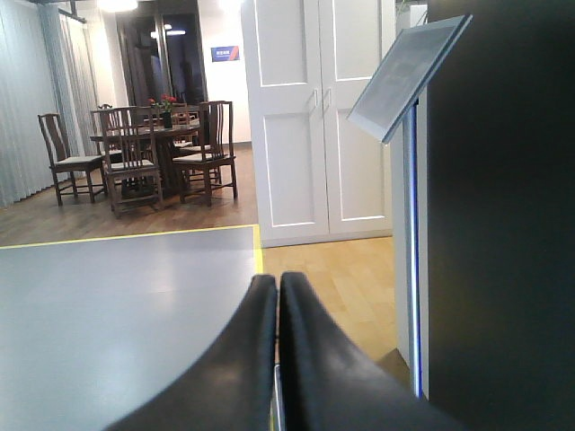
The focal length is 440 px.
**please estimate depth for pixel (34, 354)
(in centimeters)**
It's roughly 139.0 cm from the lens.

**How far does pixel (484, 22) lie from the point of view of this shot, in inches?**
It's roughly 32.0 in from the lens.

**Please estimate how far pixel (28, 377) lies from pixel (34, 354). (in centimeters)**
My estimate is 9.6 cm.

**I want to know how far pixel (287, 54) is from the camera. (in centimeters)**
Estimated at 251.8 cm.

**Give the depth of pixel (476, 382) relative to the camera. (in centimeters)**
Its depth is about 99.4 cm.

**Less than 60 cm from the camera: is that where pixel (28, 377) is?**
No

